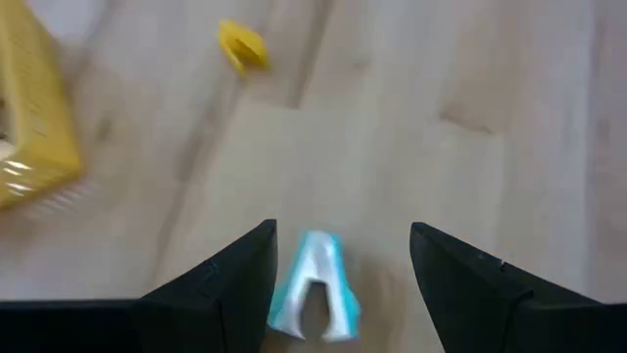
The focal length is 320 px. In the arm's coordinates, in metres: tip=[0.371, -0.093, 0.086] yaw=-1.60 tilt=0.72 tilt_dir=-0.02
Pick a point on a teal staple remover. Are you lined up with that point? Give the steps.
Teal staple remover: pixel (316, 259)
Where the gripper would land if lowered vertically: (334, 263)
Gap right in the picture ≈ -0.010 m
Gap up in the picture ≈ 0.003 m
Picture right, in the arm's axes = (cos(yaw), sin(yaw)) = (cos(-1.60), sin(-1.60)) = (-0.029, -1.000)
Picture up, in the arm's axes = (-sin(yaw), cos(yaw)) = (1.000, -0.029)
Move = gap right × picture right + gap up × picture up = -0.010 × (-0.029, -1.000) + 0.003 × (1.000, -0.029) = (0.003, 0.010) m
Target = tip + move = (0.371, -0.093) + (0.003, 0.010) = (0.374, -0.083) m
Length of the move = √(0.003² + 0.010²) = 0.010 m
Lined up (within 0.02 m)? 0.010 < 0.02, so yes
